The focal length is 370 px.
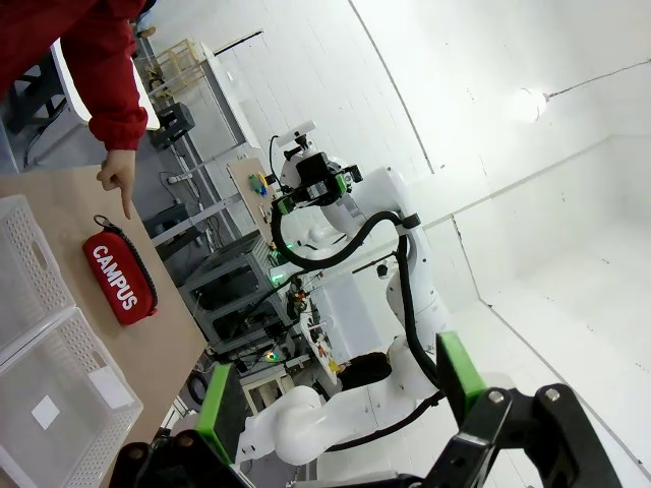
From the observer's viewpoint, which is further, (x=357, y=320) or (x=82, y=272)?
(x=357, y=320)

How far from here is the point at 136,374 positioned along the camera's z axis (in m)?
0.759

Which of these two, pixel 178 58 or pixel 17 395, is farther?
pixel 178 58

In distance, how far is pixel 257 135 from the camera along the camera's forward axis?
13.410ft

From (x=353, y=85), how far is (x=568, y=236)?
333.5 cm

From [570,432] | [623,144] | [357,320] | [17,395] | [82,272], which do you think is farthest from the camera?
[623,144]

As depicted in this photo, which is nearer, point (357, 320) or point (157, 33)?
point (357, 320)

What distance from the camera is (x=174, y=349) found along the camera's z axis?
0.980 meters

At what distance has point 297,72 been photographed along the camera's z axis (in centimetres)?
383.6

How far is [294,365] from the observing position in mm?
2790

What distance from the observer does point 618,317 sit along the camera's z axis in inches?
109.55

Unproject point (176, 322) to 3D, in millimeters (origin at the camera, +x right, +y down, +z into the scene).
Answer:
(-436, 217, 1062)

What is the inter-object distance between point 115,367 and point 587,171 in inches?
202.90

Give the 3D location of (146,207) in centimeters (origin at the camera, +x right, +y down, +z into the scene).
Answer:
(-151.3, -39.0, 300.1)

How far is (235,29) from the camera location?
374.4cm

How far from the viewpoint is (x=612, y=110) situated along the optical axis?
3.335 m

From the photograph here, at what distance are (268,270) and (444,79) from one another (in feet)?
9.498

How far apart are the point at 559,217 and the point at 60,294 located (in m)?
4.994

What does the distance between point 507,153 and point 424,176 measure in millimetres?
1066

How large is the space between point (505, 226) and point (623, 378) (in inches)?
93.78

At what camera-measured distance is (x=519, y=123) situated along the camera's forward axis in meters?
3.723

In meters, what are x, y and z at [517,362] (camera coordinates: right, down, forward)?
(1.990, 1.106, 3.215)

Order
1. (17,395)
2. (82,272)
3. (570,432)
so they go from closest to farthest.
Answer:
(570,432)
(17,395)
(82,272)
